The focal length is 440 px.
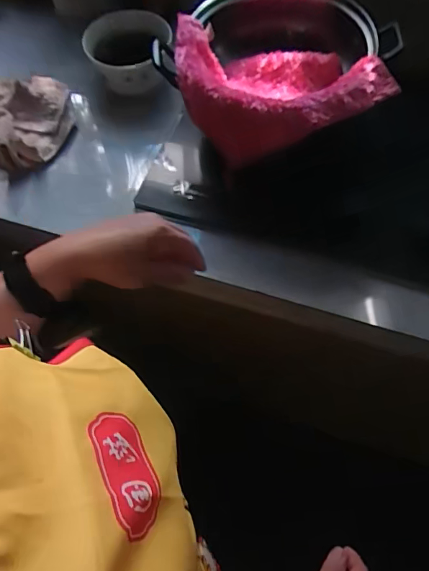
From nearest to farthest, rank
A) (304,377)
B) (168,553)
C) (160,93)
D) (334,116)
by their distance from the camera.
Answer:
(168,553) < (334,116) < (304,377) < (160,93)

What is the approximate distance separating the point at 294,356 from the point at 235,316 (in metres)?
0.11

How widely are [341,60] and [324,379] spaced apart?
0.47 metres

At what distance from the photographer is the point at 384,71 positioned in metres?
0.63

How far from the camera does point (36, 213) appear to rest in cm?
74.3

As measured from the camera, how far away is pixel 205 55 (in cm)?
69.0

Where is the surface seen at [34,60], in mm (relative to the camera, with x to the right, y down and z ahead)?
(-373, -457, 1021)

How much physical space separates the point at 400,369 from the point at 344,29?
52.6cm

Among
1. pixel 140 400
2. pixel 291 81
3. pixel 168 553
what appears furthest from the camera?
pixel 291 81

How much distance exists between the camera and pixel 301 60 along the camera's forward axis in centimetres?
70.6

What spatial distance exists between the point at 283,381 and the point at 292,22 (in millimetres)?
543

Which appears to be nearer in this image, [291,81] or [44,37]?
[291,81]

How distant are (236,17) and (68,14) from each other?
19.05 inches

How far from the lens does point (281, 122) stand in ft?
1.96

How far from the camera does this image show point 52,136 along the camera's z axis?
797 mm

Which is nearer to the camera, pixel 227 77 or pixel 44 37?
pixel 227 77

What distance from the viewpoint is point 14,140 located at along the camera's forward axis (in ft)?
2.47

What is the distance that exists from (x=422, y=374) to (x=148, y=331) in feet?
1.31

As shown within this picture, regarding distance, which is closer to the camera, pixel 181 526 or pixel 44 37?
pixel 181 526

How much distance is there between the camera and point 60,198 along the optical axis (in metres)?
0.75

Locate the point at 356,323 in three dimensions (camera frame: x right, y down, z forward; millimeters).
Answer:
(200, 58, 608)

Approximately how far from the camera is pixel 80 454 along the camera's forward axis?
0.25m

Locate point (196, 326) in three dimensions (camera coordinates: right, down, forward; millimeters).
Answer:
(-26, 64, 628)
